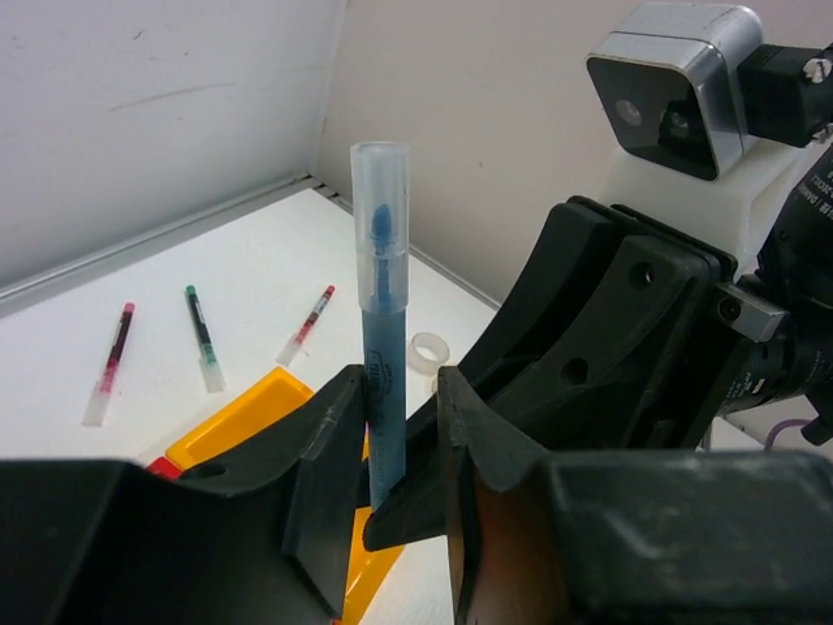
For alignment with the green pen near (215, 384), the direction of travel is left.
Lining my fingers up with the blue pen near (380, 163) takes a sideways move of 2 mm left.
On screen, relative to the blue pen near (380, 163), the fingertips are lower.
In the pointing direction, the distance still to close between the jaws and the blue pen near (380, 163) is 9 mm.
